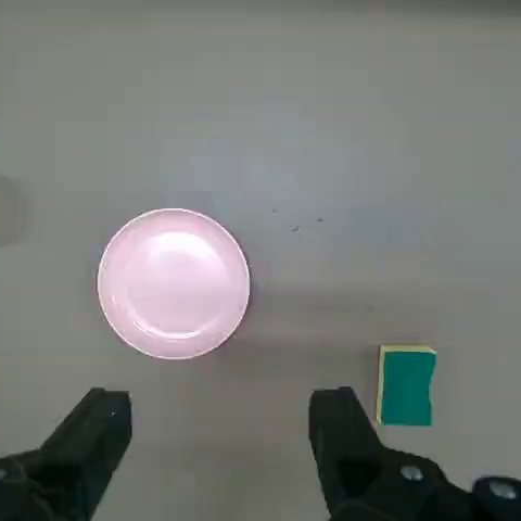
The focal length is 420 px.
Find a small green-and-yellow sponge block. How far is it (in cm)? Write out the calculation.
Position in the image: (406, 366)
Endpoints: (403, 425), (408, 345)
Size in the image = √((408 − 403)² + (425 − 345)²) = 80 px
Real size ≈ 10.7 cm
Depth = focal length × real size / size in the image = 420 × 10.7 / 80 = 56.2 cm
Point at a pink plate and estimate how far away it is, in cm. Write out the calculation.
Position in the image: (173, 277)
Endpoints: (98, 283), (249, 283)
Size in the image = 249 − 98 = 151 px
Real size ≈ 19.9 cm
Depth = focal length × real size / size in the image = 420 × 19.9 / 151 = 55.4 cm
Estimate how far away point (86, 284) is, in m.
0.572
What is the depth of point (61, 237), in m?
0.568
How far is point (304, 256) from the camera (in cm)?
56.1
